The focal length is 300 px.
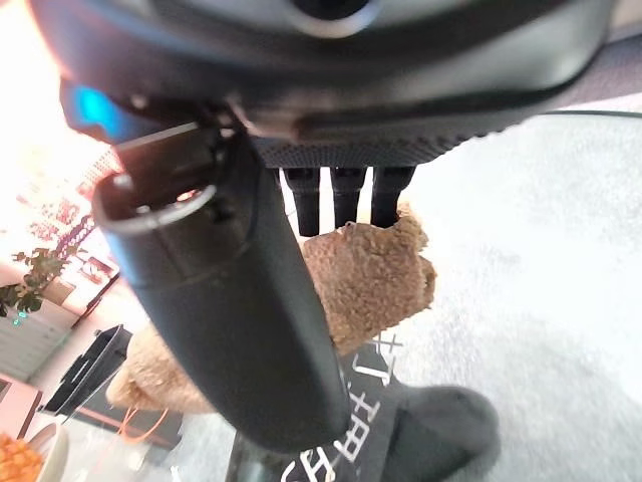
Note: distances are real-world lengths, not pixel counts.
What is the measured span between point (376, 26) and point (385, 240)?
0.075 meters

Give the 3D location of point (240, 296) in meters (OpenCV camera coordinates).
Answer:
(-0.017, 0.010, 0.067)

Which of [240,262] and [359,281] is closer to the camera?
[240,262]

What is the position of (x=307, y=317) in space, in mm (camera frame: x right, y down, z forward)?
(-3, 18, 81)

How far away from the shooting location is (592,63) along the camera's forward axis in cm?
5.7

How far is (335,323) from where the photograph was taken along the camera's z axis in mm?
114

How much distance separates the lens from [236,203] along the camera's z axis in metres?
0.061

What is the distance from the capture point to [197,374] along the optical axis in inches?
3.04

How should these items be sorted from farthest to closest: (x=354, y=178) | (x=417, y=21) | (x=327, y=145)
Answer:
(x=354, y=178) > (x=327, y=145) > (x=417, y=21)

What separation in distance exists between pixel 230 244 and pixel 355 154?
3.7 centimetres

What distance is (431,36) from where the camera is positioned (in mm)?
46

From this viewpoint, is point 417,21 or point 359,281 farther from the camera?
point 359,281

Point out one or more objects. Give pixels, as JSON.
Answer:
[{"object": "cloth", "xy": [376, 276]}]

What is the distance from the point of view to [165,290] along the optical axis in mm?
63

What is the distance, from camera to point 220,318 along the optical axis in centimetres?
6.9

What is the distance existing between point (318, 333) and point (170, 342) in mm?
38

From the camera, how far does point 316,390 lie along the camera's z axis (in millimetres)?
90

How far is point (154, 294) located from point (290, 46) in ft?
0.174
